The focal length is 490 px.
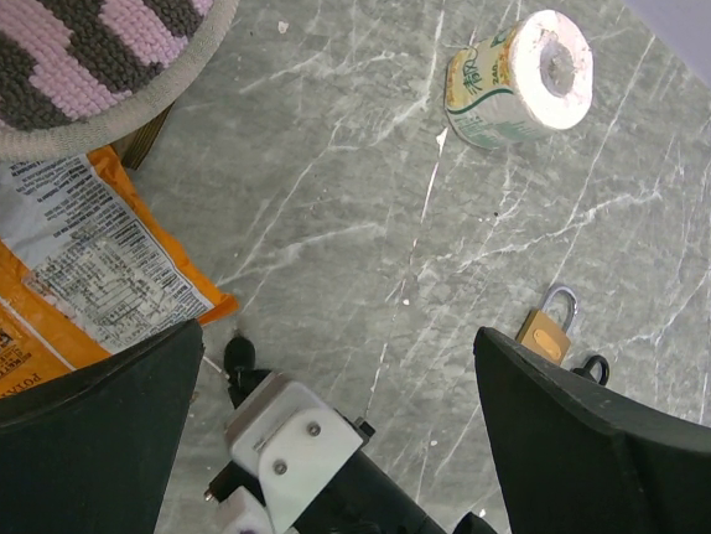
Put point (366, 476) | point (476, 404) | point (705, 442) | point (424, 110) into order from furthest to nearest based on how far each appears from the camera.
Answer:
point (476, 404) > point (424, 110) > point (366, 476) > point (705, 442)

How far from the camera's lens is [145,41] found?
110 millimetres

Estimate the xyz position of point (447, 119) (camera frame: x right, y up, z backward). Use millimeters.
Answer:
(91, 144, -478)

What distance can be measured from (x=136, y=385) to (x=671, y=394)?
759 millimetres

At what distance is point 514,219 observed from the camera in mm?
521

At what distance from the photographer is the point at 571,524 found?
0.265ft

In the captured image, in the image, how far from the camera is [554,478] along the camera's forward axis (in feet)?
0.289

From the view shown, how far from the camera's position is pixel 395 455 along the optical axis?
1.477 ft

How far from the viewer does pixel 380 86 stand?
1.450 feet

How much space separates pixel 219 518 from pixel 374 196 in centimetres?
30.8

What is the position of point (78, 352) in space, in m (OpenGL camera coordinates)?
(-0.162, -0.050, -0.282)

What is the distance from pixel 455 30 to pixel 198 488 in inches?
18.67

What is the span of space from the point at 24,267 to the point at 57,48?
0.203 metres

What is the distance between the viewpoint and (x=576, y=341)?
22.40 inches

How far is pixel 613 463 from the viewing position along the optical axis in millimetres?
68

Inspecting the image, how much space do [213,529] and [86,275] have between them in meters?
0.226

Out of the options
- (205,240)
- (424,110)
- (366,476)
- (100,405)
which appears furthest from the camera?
(424,110)

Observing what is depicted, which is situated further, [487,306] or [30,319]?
[487,306]

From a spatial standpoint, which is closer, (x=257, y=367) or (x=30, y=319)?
(x=30, y=319)

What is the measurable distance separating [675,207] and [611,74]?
21.2cm

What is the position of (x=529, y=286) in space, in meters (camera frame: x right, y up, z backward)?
(0.191, -0.022, -0.532)

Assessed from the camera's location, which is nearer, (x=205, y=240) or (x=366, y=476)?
(x=366, y=476)

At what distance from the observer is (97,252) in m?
0.275
